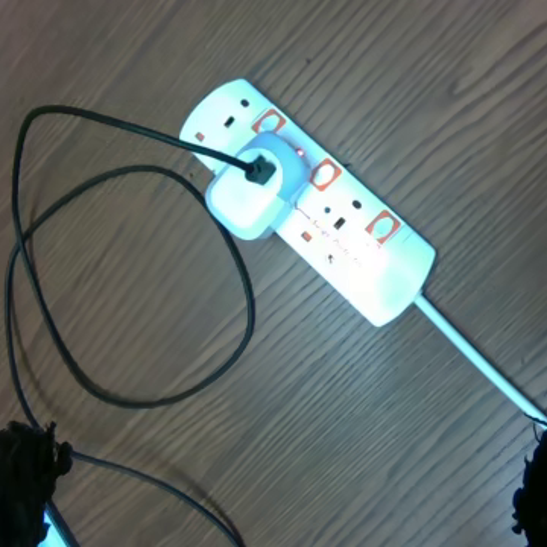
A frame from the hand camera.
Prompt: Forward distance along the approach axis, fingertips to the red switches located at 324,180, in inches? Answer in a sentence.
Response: For the fingertips to be even with the red switches located at 324,180, the arm must advance 10.4 inches.

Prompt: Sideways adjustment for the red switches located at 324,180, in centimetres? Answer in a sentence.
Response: The horizontal offset in the image from the tool tip to the red switches located at 324,180 is 1.8 centimetres right.

